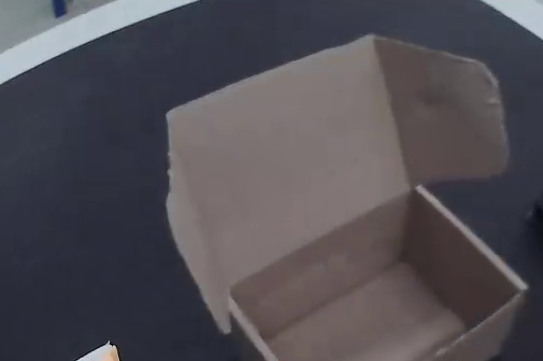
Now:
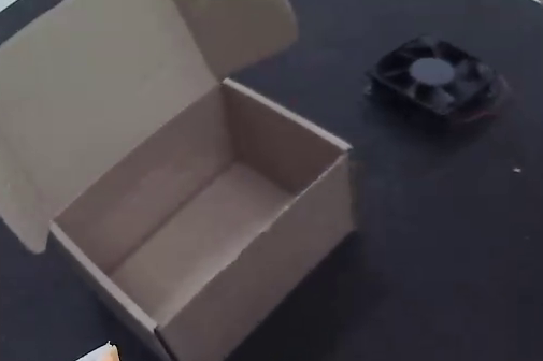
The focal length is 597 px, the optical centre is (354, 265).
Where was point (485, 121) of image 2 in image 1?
out of view
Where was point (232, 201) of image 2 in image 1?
[392, 301]
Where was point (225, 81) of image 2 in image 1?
[417, 188]
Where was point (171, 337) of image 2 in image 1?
out of view
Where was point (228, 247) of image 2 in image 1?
[382, 346]
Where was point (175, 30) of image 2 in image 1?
[378, 127]
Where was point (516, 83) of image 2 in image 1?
out of view
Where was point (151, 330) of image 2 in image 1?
out of view
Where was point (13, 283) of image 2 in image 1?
[149, 322]
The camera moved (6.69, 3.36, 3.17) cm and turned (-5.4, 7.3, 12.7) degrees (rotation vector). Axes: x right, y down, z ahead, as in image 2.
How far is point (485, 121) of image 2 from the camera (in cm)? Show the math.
Same point in image 1: out of view, so can't triangulate
Depth by eye ~ 51.8 cm
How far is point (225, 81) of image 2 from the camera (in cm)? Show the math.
Same point in image 1: (417, 188)
Lens distortion: too large to triangulate
Depth by eye ~ 41.9 cm
